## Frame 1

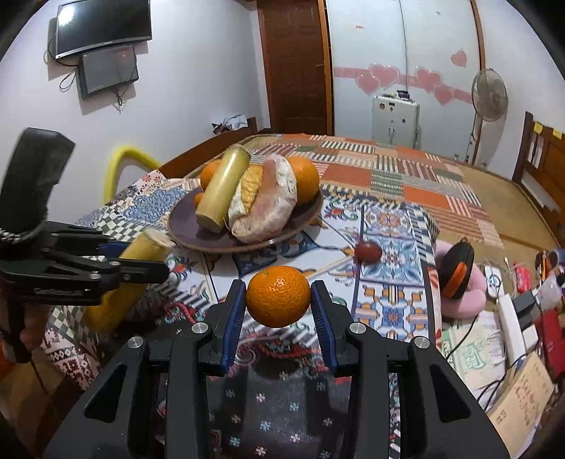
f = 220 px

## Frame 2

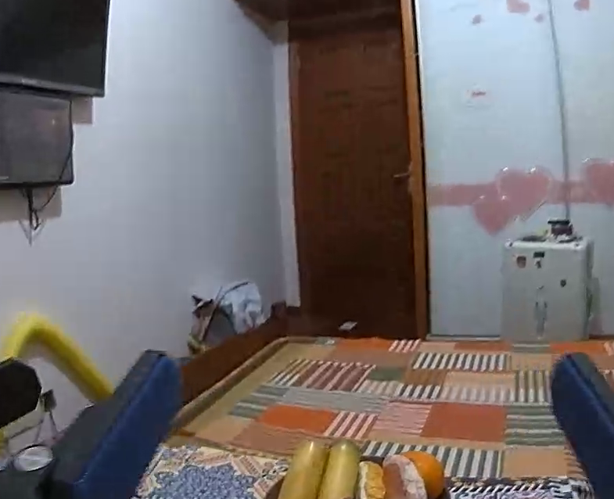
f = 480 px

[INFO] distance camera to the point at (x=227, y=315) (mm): 2215
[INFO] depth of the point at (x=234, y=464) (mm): 593
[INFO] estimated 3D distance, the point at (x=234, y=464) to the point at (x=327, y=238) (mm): 2590
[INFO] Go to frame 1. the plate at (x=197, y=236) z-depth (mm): 235
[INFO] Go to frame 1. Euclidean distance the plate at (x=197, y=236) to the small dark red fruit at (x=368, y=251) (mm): 180
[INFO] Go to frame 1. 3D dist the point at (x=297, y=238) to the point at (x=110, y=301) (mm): 195
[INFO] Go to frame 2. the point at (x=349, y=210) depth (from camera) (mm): 3059
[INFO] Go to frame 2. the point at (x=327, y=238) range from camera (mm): 3148
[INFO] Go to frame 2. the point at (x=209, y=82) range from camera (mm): 2412
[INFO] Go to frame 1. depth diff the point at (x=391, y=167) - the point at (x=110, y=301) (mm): 686
